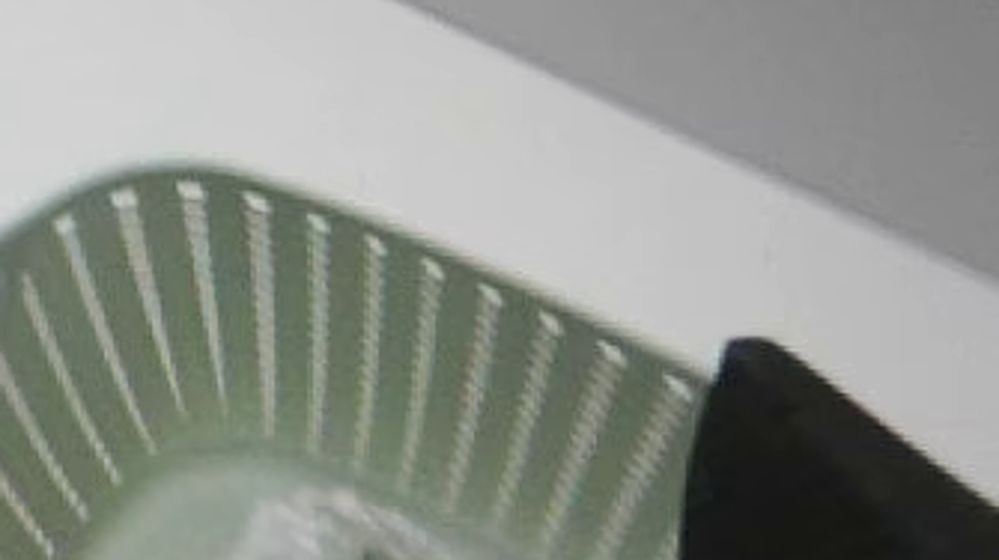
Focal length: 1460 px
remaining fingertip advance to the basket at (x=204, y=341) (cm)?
roughly 13.5 cm
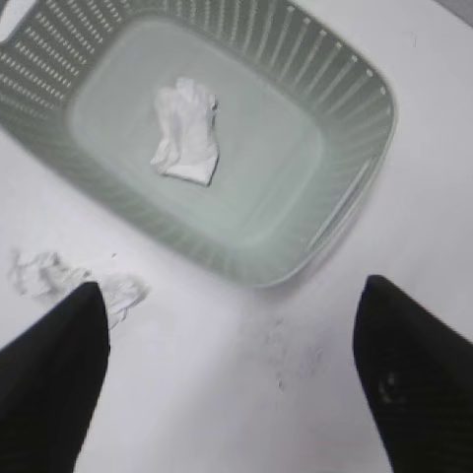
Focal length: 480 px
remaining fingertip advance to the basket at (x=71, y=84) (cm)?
roughly 23.3 cm
